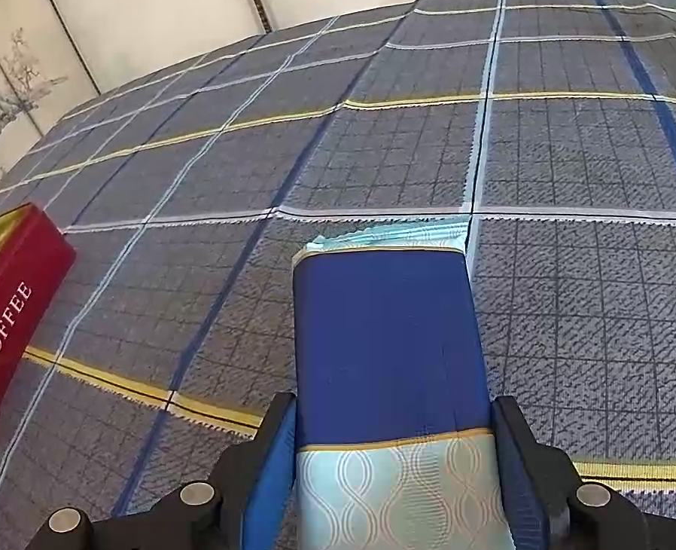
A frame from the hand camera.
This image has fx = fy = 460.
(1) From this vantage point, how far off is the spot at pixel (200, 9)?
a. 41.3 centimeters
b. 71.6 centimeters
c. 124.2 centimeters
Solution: b
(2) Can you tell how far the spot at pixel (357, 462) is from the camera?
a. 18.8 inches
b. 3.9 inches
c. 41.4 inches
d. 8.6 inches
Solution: b
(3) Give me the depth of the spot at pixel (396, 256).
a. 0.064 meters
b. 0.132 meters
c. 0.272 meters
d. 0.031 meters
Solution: b
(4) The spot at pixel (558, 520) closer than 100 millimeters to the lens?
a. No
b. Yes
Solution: b
